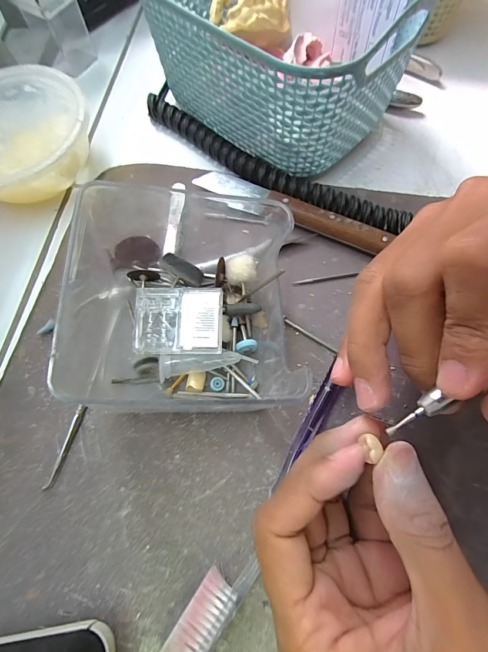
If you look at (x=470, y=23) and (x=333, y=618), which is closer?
(x=333, y=618)

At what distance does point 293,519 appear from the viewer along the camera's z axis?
0.397ft

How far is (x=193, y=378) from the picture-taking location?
175mm

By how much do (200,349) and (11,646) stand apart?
0.137m

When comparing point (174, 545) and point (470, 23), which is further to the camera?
point (470, 23)

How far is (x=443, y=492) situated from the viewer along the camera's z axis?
171 mm

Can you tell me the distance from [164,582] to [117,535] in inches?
1.21

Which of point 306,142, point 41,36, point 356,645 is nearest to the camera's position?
point 356,645

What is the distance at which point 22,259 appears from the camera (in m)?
0.230

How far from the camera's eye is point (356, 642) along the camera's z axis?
0.360 ft

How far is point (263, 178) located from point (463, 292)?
6.65 inches

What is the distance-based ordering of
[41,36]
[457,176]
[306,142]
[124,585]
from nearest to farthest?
[124,585] < [306,142] < [457,176] < [41,36]

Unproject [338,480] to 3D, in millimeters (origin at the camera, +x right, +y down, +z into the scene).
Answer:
(33, 54, 121)

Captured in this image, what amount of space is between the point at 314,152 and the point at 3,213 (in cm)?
21.6

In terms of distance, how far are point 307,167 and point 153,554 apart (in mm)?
239

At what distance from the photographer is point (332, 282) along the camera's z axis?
215 millimetres

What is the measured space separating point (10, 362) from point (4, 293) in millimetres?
53

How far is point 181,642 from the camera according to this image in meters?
0.141

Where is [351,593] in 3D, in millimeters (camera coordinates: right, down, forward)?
(41, 103, 133)

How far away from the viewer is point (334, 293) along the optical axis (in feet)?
0.696

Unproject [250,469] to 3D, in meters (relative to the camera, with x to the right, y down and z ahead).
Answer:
(0.003, 0.074, 0.176)

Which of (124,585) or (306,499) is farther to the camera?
(124,585)

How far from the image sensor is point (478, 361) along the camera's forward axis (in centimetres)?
10.4
